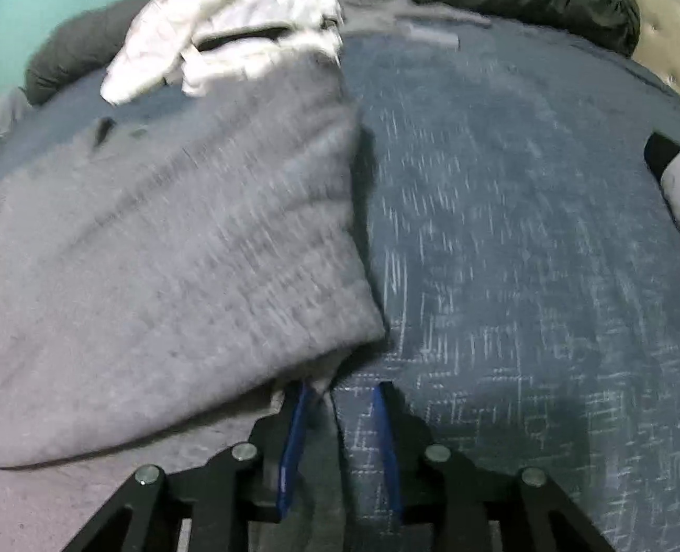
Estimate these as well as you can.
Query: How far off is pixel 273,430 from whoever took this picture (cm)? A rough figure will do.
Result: About 8 centimetres.
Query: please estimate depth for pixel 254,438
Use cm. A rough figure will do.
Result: Roughly 8 centimetres.
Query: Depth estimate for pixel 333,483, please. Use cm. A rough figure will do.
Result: Approximately 9 centimetres.
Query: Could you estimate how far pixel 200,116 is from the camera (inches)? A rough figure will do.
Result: Looks like 8 inches.
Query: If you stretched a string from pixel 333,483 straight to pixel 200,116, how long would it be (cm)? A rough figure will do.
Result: Estimated: 25 centimetres.
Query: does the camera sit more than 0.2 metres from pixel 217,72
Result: Yes.
